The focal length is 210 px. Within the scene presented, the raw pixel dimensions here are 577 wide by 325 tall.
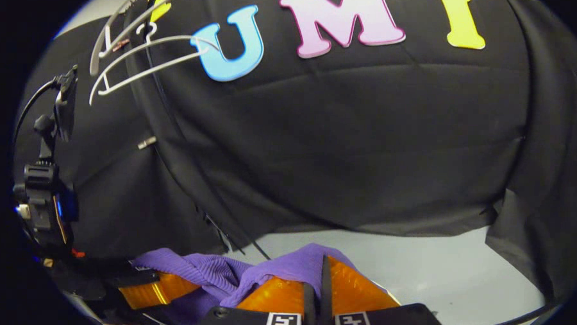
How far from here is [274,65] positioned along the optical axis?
0.623 m

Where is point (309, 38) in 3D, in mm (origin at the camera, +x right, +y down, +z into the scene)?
(50, -444, 537)

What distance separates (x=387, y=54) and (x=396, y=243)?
953 mm

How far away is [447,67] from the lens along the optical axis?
0.440 meters

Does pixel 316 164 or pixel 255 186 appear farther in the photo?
pixel 255 186

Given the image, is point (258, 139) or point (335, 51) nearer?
point (335, 51)

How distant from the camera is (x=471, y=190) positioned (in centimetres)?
67.1

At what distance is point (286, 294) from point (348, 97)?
647mm

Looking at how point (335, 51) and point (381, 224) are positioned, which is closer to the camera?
point (335, 51)

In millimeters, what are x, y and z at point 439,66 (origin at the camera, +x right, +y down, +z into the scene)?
(461, -354, 450)

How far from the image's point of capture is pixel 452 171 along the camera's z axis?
649 millimetres

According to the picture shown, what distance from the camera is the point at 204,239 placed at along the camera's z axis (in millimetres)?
1140

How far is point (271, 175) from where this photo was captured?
35.53 inches

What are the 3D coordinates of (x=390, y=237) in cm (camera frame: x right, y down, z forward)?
(51.2, 44.0, 90.0)

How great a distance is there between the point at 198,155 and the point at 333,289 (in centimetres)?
102.6

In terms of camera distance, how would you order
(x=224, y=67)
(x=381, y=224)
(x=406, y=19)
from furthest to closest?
(x=381, y=224) → (x=224, y=67) → (x=406, y=19)

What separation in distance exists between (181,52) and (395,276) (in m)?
1.486

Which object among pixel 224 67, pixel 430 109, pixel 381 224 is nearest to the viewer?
pixel 430 109

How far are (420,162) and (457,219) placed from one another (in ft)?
1.770

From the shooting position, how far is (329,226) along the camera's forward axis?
1.030 meters

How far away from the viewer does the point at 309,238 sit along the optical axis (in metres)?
1.037

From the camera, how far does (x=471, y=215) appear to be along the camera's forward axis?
761 mm

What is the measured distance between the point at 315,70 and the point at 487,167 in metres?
0.860
